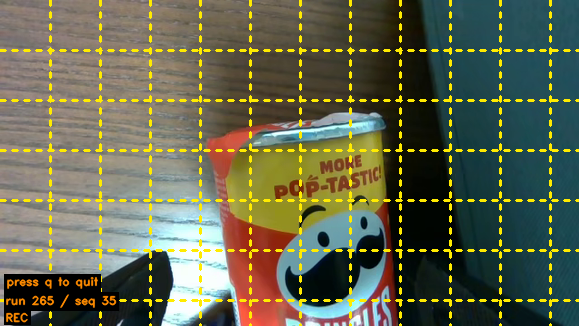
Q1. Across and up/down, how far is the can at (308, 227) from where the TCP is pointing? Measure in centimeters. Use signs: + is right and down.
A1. 0.6, -1.6

